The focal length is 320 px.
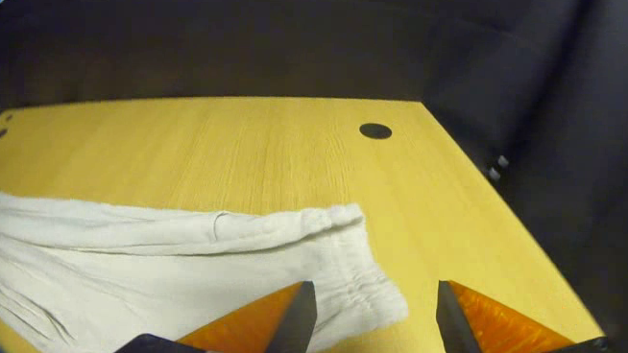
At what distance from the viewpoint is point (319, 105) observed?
1.809ft

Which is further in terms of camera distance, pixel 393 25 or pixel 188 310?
pixel 393 25

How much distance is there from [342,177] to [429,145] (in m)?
0.185

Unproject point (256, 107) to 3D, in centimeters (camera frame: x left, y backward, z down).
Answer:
(10.4, -52.4, -13.4)

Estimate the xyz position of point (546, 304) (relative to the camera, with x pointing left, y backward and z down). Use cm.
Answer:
(-22.5, -22.1, 15.8)

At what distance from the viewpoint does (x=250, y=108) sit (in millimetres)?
522

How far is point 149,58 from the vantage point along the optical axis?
451mm

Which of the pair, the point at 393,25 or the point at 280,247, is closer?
the point at 280,247

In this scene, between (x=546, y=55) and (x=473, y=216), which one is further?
(x=546, y=55)

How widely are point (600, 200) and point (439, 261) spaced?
0.392 meters

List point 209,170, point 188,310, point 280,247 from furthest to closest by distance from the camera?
point 209,170
point 280,247
point 188,310

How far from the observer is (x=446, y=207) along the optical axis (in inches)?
13.81

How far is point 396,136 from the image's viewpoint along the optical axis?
1.598 ft

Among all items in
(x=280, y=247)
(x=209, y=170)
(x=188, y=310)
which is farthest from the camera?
(x=209, y=170)

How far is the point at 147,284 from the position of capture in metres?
0.231

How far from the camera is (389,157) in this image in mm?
434

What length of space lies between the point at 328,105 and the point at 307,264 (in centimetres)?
36.8

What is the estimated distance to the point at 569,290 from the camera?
0.758 ft

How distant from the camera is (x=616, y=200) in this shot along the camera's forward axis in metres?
0.341

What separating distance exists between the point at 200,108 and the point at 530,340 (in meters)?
0.554

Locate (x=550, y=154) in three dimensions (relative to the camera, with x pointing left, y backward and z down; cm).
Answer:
(-45.3, -46.4, -4.1)

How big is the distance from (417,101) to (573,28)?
404 millimetres

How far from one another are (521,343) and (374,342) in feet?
0.526
